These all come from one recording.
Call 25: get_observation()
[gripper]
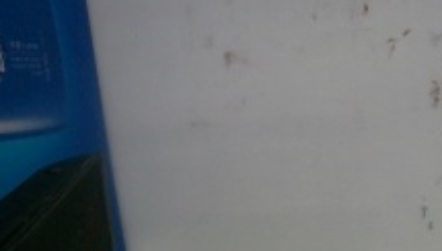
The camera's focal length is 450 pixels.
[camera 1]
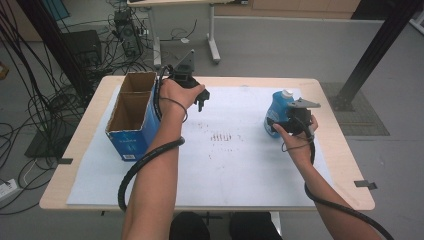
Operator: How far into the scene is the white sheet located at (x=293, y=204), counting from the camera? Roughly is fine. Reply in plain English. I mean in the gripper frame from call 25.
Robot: It's roughly 26 cm from the lens.
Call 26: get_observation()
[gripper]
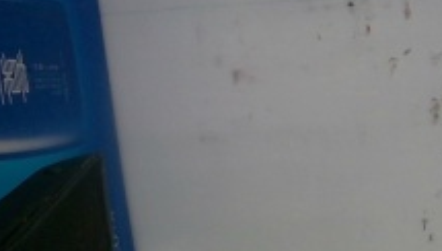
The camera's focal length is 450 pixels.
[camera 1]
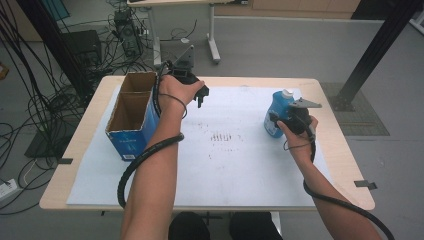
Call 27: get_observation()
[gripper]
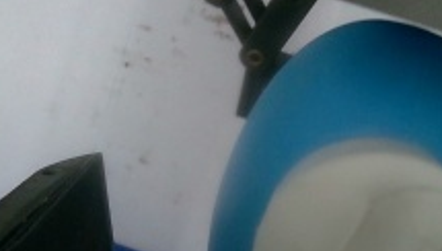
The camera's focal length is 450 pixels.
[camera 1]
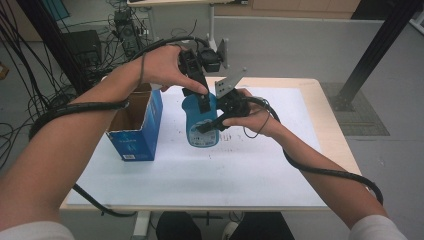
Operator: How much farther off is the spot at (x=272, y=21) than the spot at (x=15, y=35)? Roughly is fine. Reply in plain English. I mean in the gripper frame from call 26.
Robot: I'd say 8 cm.
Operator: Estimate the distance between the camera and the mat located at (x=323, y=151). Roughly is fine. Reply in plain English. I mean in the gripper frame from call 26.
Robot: 26 cm.
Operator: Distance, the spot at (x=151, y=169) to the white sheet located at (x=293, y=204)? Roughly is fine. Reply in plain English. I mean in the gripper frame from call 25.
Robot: Roughly 9 cm in a straight line.
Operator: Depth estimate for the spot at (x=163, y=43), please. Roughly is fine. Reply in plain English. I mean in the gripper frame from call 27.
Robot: About 35 cm from the camera.
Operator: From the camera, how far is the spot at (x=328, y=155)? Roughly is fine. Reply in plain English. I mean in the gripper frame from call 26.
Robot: Its depth is about 26 cm.
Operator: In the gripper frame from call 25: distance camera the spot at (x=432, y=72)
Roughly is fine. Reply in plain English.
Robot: Roughly 24 cm from the viewpoint.
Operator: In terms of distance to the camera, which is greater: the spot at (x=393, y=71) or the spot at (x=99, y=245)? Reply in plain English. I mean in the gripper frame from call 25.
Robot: That would be the spot at (x=393, y=71).
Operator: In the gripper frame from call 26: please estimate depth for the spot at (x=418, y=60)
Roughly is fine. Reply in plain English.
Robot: I'd estimate 25 cm.
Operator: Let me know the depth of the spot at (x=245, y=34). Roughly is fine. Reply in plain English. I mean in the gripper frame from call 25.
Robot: Roughly 25 cm.
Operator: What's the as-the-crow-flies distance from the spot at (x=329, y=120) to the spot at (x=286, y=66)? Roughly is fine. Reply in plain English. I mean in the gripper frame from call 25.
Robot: About 4 cm, straight-line.
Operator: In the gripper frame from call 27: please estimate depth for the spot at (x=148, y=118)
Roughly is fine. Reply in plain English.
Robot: 36 cm or so.
